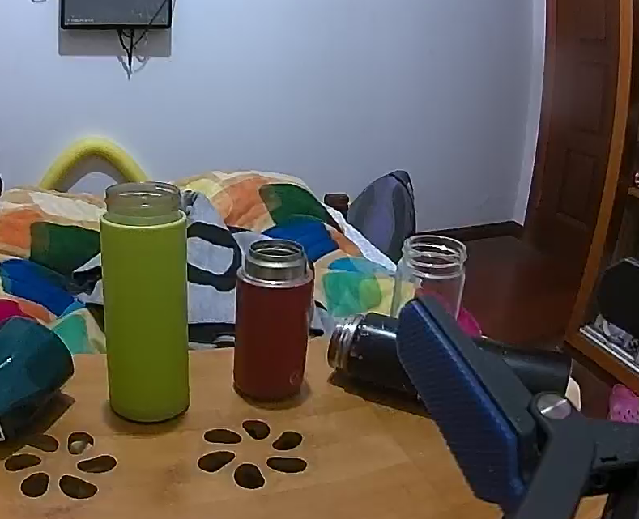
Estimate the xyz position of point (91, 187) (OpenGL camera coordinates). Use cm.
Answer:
(-85.5, 25.8, -172.0)

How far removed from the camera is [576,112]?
7.208ft

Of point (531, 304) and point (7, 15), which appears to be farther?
point (531, 304)

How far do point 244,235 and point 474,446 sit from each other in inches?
28.74

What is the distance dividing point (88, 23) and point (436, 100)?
1553mm

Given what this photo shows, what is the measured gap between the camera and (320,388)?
43.6 centimetres

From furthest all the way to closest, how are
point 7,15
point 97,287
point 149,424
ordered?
point 7,15, point 97,287, point 149,424

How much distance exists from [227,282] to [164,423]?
1.055 feet

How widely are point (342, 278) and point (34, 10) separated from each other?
4.854 ft

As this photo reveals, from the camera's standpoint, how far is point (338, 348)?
16.92 inches

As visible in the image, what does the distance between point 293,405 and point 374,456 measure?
0.292 feet

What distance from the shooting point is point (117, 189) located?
315mm

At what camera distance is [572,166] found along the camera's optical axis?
2285mm

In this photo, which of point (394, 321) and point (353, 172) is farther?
point (353, 172)

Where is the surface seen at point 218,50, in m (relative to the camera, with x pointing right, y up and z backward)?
(-0.365, 0.783, -1.726)

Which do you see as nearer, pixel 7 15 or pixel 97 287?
pixel 97 287

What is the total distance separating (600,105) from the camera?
2.040m

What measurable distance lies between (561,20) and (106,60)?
7.198 feet

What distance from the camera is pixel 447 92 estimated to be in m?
2.216

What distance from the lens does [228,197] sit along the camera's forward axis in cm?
111.3

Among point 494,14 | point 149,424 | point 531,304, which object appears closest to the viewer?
point 149,424

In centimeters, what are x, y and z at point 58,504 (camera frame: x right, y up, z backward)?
(-15.0, -16.7, -26.0)

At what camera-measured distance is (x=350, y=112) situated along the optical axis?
6.713ft
